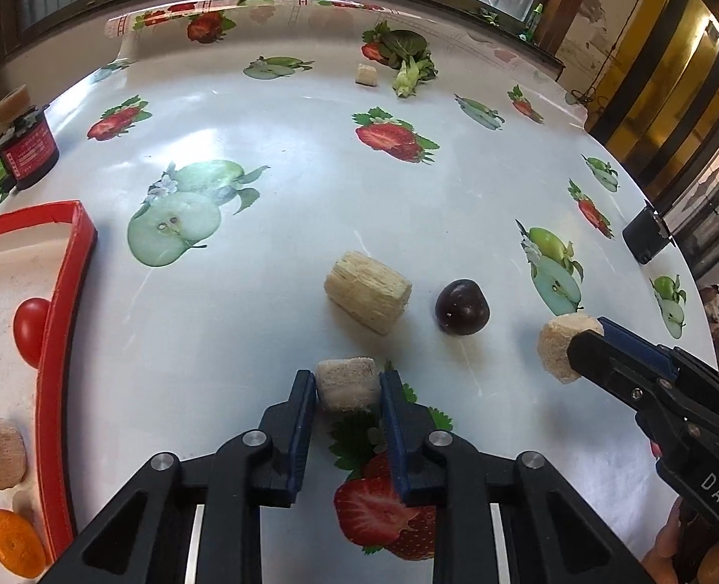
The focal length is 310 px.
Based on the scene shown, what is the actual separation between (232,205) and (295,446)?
14.4 cm

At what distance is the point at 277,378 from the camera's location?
0.419ft

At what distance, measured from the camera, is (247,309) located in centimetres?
14.0

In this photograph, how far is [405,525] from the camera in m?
0.106

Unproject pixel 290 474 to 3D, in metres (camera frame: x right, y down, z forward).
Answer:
(-0.018, 0.047, 0.070)

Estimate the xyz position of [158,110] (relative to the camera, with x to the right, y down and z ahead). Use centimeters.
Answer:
(-18.9, -17.7, 21.3)

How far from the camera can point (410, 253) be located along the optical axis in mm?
180

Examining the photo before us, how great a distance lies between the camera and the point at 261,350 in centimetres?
13.2

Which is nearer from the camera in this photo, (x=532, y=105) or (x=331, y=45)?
(x=331, y=45)

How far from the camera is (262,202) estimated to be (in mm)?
175

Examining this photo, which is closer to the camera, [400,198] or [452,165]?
[400,198]

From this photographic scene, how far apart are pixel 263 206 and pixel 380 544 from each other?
18.7 cm

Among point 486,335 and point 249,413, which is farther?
point 486,335

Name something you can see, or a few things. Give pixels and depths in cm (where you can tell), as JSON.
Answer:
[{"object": "red label", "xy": [27, 149]}, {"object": "leafy green vegetable", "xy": [410, 66], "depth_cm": 30.9}, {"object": "red-rimmed tray", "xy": [68, 292]}, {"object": "small beige sugarcane chunk", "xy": [348, 390], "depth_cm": 11.0}, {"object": "dark plum", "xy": [463, 306], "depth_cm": 14.4}, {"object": "red tomato", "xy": [30, 330]}]

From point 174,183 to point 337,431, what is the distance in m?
0.179

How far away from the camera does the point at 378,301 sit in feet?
0.433

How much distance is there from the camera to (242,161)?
7.54 inches

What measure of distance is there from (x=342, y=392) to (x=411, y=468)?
1.77 inches
